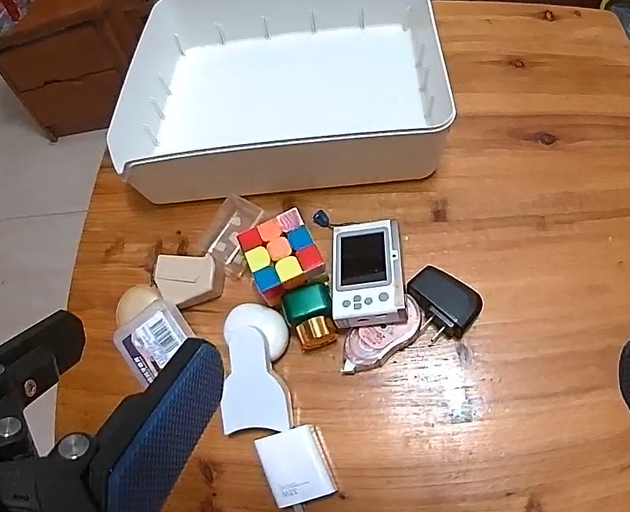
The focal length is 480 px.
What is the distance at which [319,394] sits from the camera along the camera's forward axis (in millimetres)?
365

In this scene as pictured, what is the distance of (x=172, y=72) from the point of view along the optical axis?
1.724ft

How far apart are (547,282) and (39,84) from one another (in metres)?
1.42

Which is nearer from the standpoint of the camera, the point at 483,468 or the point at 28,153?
the point at 483,468

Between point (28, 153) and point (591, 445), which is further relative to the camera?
point (28, 153)

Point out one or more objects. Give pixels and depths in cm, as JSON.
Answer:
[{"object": "colourful cube", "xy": [279, 250], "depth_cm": 36.0}, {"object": "white charger", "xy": [294, 469], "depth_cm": 32.0}, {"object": "white fan-like gadget", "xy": [254, 368], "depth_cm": 34.8}, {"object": "black plug adapter", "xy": [445, 299], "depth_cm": 35.4}, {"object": "wooden table", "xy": [571, 214], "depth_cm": 38.9}, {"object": "empty white bin", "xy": [293, 91], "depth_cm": 49.1}]

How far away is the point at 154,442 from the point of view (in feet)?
0.29

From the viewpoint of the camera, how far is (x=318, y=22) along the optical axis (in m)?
0.51

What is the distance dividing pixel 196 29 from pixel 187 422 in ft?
1.72

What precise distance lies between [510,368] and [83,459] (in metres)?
0.34

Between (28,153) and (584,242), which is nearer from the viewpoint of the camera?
(584,242)

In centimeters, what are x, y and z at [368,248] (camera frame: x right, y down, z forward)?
(4.2, -0.6, 37.8)

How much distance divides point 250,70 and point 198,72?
0.07 m

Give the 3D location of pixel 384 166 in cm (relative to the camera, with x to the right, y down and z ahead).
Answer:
(5.8, -7.6, 39.7)

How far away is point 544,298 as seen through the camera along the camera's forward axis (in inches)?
14.32

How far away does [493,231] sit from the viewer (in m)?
0.40

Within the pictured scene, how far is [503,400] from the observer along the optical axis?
338 mm

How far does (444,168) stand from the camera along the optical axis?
42.8 centimetres
